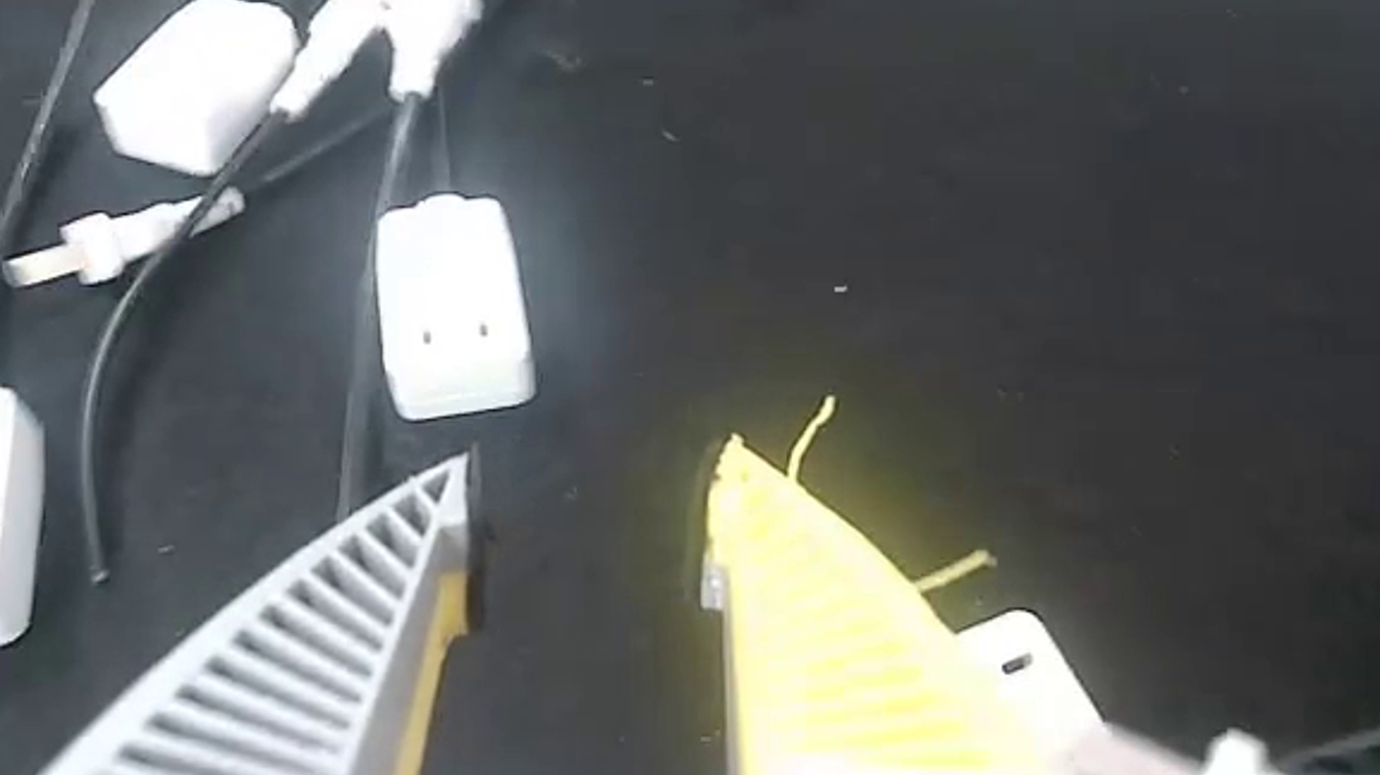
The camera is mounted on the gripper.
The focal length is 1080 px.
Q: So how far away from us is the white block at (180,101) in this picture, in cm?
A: 26.8 centimetres.
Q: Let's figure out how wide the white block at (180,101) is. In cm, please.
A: 3.3 centimetres.
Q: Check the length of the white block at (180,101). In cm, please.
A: 5.5 centimetres.
